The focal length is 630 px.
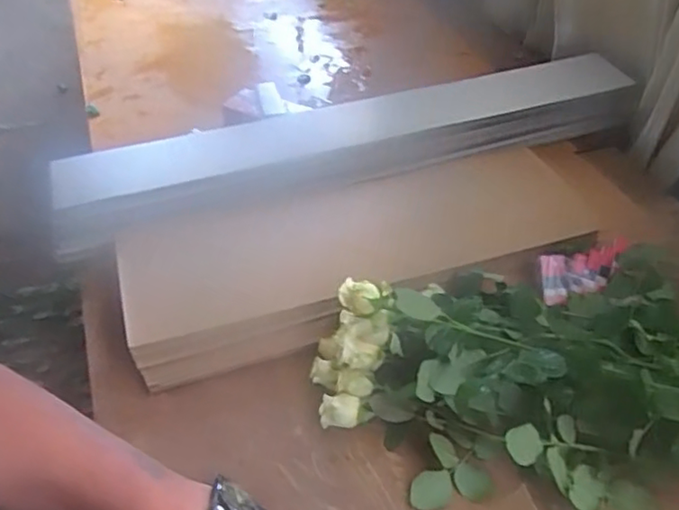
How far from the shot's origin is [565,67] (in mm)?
1094

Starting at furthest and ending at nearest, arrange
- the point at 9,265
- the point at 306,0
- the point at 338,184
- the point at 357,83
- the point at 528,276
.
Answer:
the point at 9,265, the point at 306,0, the point at 357,83, the point at 338,184, the point at 528,276

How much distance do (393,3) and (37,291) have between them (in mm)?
1218

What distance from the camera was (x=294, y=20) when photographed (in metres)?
1.341

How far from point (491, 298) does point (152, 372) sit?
0.430 metres

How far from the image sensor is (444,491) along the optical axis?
25.87 inches

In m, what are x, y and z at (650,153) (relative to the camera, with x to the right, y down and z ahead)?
(0.528, -0.172, 1.061)

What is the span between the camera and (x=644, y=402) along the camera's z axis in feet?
2.231

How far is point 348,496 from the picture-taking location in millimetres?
662

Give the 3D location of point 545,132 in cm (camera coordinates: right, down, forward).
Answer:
(35.3, -21.1, 107.5)

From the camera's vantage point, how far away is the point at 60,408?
1.408 feet

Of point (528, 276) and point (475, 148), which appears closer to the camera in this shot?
point (528, 276)

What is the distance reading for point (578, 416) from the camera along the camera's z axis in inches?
27.20

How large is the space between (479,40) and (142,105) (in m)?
0.747

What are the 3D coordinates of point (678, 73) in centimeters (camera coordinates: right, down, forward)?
(55.7, -29.8, 102.8)

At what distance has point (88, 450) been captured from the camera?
0.411 metres

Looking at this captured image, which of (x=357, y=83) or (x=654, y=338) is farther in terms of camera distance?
(x=357, y=83)

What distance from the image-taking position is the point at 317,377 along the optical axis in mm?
733

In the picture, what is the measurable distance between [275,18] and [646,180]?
802 millimetres

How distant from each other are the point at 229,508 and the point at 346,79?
96.4 cm

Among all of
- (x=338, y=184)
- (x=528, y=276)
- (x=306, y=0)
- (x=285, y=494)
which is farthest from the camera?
(x=306, y=0)

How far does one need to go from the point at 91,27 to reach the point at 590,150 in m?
1.021

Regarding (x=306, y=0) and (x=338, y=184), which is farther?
(x=306, y=0)
